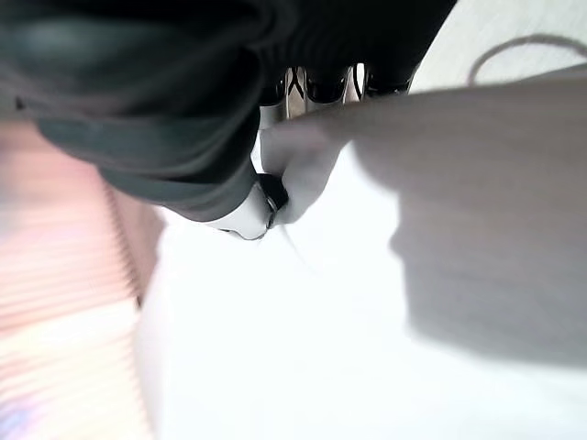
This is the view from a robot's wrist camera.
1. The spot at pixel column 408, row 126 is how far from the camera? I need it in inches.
4.1
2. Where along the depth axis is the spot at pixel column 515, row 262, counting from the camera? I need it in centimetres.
9.0
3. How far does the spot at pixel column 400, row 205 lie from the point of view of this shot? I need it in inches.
4.1
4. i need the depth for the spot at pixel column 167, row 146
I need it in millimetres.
63
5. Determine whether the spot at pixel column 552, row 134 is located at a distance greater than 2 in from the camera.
Yes.
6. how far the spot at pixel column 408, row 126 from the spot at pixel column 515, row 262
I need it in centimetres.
5.6
